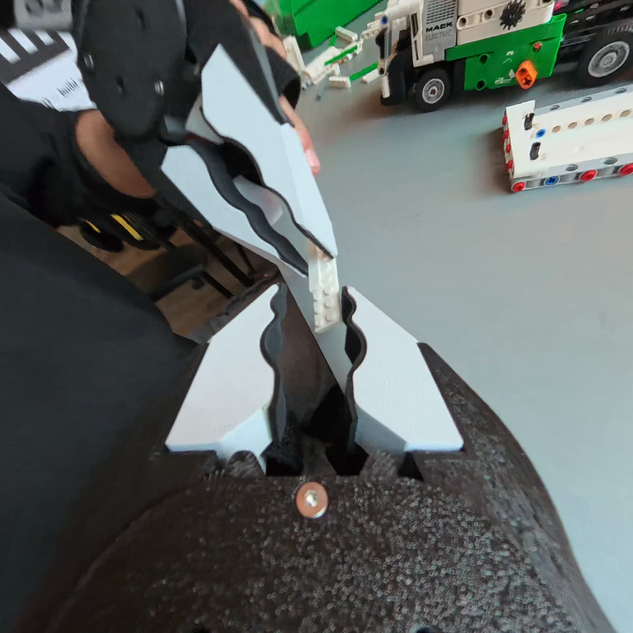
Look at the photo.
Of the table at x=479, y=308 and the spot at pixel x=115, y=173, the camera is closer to the table at x=479, y=308.
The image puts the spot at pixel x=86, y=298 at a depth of 22.1 cm.
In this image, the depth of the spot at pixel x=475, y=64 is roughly 20.4 cm.
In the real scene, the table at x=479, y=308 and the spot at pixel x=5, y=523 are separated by 26.2 cm, point to point.
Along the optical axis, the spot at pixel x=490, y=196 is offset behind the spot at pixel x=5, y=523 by 4.6 cm.
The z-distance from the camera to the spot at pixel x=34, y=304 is 18.5 cm.
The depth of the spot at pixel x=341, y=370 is 15.6 cm.
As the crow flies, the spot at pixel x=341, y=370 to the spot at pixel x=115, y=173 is 29.5 cm.
